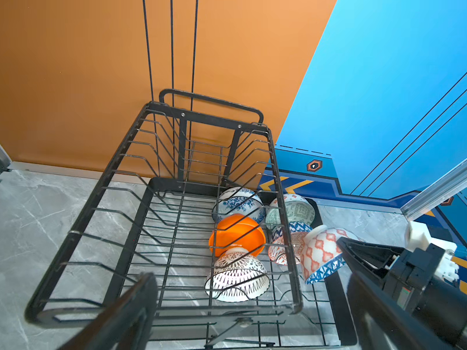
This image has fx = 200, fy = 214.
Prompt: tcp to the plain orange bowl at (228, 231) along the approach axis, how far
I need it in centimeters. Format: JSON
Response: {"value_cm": 23.3}

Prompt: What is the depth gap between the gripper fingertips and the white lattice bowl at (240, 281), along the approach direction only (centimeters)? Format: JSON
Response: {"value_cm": 16.9}

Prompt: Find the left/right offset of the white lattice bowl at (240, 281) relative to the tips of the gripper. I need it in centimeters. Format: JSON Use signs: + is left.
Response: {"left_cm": 2.0}

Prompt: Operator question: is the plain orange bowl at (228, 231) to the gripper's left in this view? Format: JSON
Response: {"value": true}

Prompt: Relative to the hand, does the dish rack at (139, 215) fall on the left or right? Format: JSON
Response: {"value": "left"}

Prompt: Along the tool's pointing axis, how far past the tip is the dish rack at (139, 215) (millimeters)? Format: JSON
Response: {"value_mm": 259}

